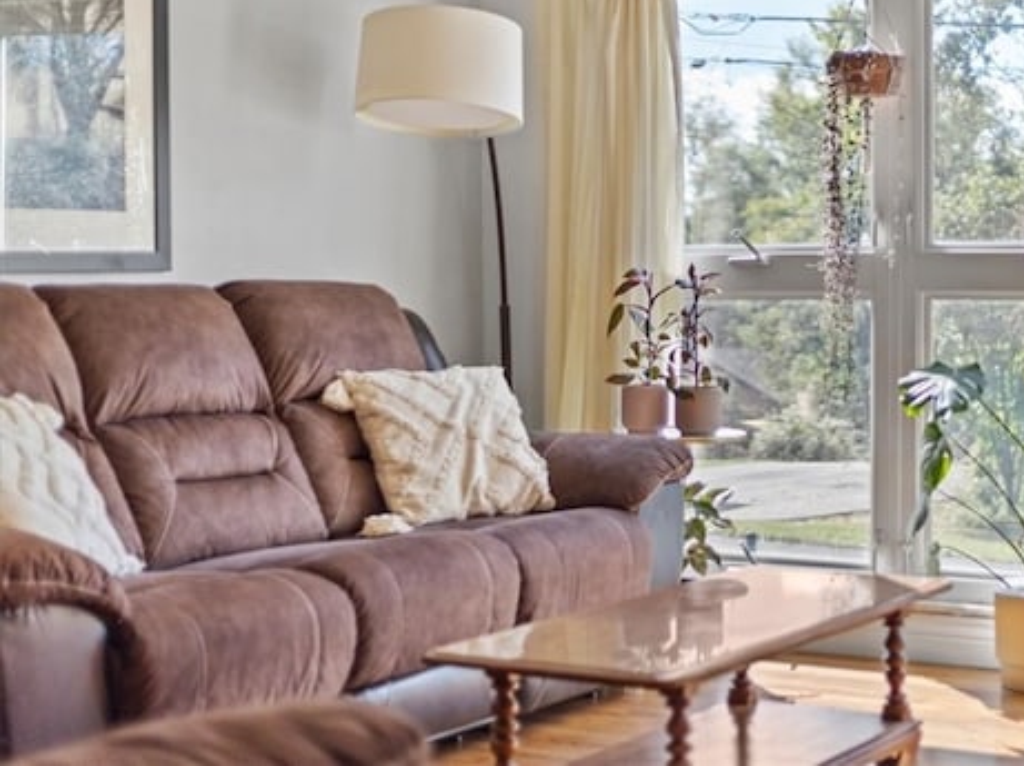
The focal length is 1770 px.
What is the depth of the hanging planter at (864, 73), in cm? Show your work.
Endpoints: (826, 69), (900, 73)
Actual span ≈ 21.2 cm
Apparent span = sqrt((900 - 826)^2 + (73 - 69)^2) = 74 px
Distance = focal length * actual span / apparent span = 1770 * 21.2 / 74 = 507.1 cm
